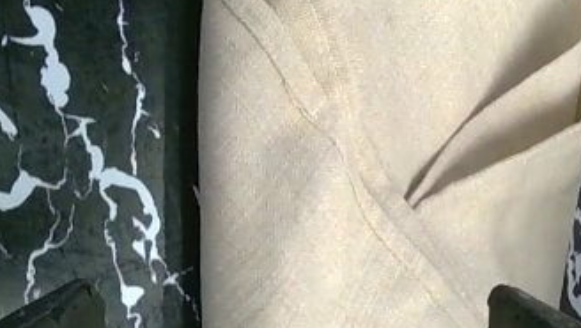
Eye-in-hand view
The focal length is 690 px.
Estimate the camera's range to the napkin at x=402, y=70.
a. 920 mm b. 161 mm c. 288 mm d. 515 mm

c.

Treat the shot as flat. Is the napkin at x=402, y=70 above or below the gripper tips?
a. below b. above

b.

